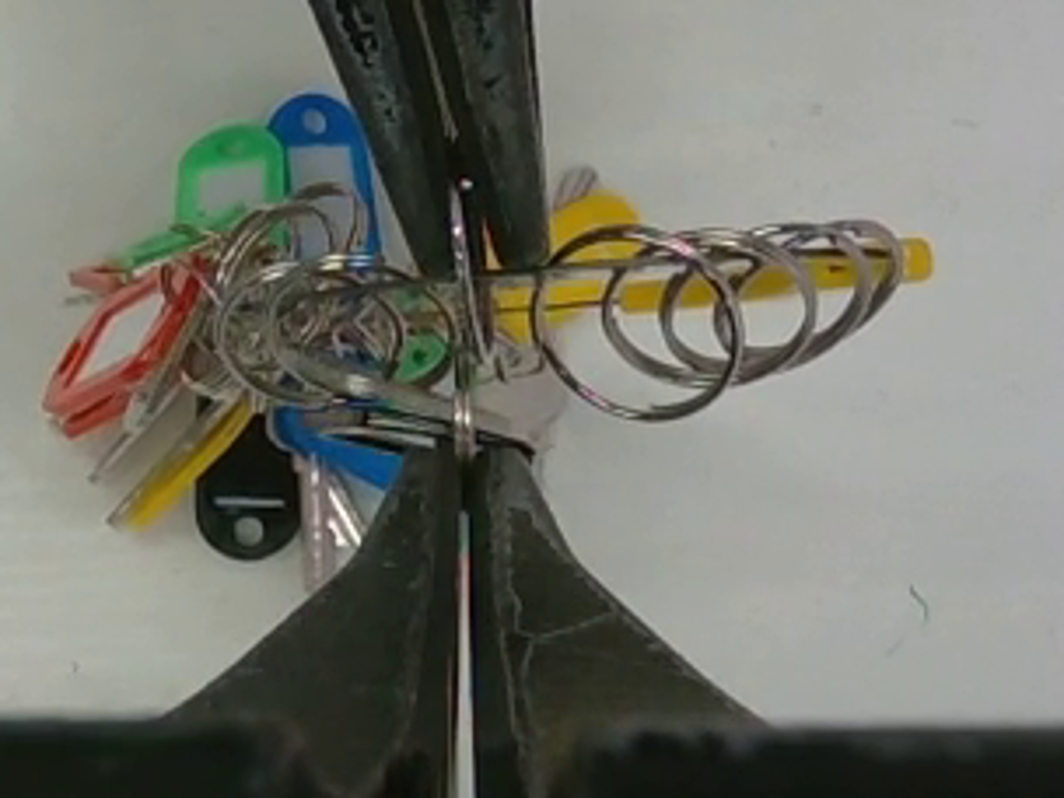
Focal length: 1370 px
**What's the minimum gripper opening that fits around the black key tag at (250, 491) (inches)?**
0.9 inches

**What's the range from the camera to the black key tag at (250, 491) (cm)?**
27.6 centimeters

